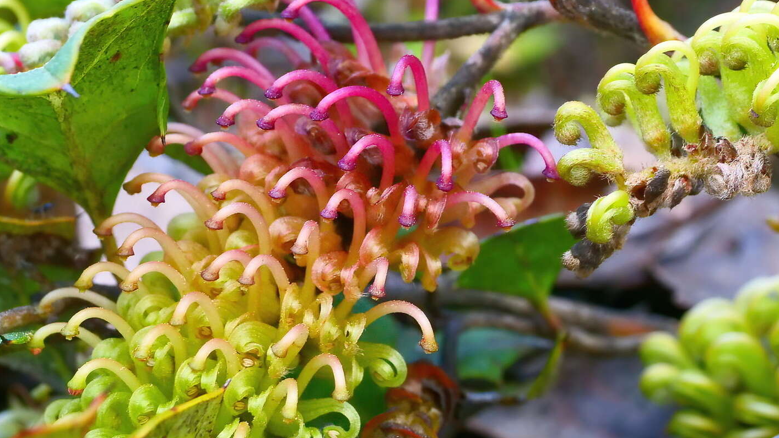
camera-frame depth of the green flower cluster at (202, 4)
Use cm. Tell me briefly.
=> 16.0 centimetres from the camera.
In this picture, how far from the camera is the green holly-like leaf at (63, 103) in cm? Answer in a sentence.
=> I'd estimate 14.9 centimetres.
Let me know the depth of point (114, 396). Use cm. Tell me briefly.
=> About 14.5 centimetres from the camera.
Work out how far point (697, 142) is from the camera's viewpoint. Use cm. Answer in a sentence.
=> Point (697, 142) sits about 14.9 centimetres away.
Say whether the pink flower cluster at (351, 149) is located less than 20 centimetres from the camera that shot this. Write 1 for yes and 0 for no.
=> 1
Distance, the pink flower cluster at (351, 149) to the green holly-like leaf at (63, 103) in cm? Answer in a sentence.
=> It comes to 3.3 centimetres.
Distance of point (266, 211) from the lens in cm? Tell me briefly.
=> Approximately 15.2 centimetres.
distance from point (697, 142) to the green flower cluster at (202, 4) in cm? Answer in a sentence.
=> It's about 6.1 centimetres.
